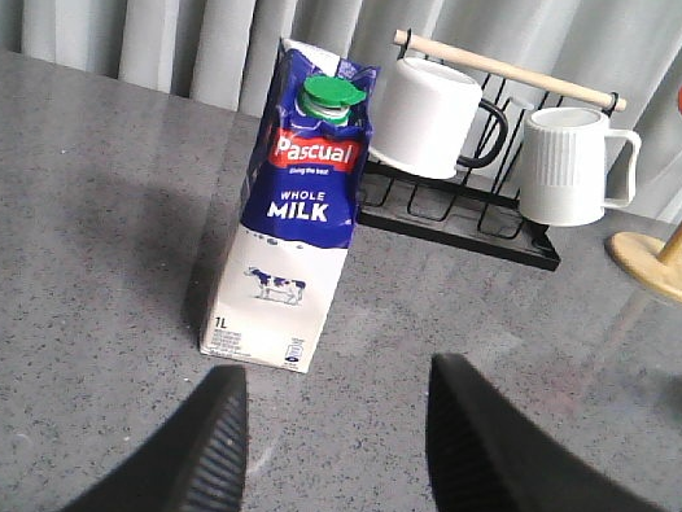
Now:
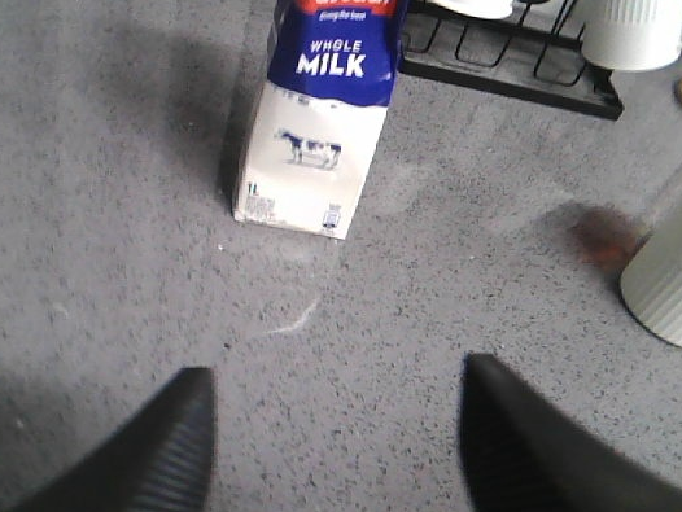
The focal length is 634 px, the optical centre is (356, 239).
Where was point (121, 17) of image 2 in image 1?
[102, 170]
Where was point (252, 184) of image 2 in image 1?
[220, 318]
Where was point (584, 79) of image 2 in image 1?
[523, 234]
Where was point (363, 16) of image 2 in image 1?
[327, 171]
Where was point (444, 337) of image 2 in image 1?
[402, 471]
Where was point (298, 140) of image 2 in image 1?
[266, 277]
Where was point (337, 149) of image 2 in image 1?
[302, 286]
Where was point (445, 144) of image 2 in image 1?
[400, 288]
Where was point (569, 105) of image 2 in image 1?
[512, 256]
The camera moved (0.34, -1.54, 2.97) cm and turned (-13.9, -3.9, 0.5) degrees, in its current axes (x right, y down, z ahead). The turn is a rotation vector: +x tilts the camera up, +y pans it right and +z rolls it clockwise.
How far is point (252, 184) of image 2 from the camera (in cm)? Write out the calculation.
Match in image 1: (220, 318)
Lens distortion: small
Corrected for the turn = (220, 318) rotated by (13.9, 3.9, -0.5) degrees = (265, 164)
Disparity in y = 164 − 184 = -20 px
Pixels from centre = 164 − 239 = -75 px
Depth = (focal length × move down − pixels from centre × move ahead) / disparity = (634 × (-1.54) − (-75) × 2.97) / (-20) = (-976.36 − (-222.75)) / (-20) = -753.61 / (-20) = 37.7 cm
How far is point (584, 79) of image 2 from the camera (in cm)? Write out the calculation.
Match in image 1: (523, 234)
Lens distortion: small
Corrected for the turn = (523, 234) rotated by (13.9, 3.9, -0.5) degrees = (576, 73)
Disparity in x = 576 − 584 = -8 px, too small to triangulate
Estimated depth ≈ 65.0 cm
